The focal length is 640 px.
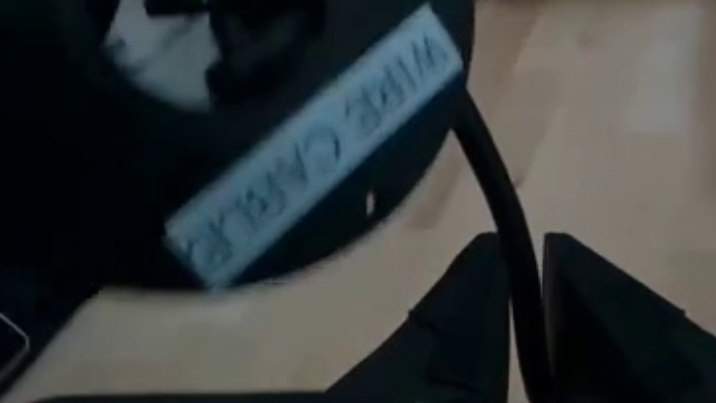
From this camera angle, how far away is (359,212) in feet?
0.25

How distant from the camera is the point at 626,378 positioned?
6.3 centimetres

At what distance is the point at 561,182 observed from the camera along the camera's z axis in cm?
35.0

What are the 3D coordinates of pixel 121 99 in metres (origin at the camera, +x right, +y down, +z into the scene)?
(-0.022, -0.010, 0.064)

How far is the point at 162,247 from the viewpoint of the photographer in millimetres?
68

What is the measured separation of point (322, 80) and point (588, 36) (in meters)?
0.43

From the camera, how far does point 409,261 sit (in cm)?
35.0

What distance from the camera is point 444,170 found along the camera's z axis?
39.3 cm

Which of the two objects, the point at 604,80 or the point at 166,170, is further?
the point at 604,80

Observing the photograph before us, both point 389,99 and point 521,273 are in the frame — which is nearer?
point 389,99

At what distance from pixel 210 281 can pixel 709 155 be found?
0.33 metres

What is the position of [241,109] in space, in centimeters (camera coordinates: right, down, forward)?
(-1.2, -1.0, 6.9)

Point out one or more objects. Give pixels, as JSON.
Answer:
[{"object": "cord", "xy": [492, 190]}]

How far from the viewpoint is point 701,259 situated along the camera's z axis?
0.28 metres

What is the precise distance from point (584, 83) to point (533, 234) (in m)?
0.14

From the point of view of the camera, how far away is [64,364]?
0.39 m

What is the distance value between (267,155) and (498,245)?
0.136 ft

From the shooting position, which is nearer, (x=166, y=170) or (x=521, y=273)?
(x=166, y=170)
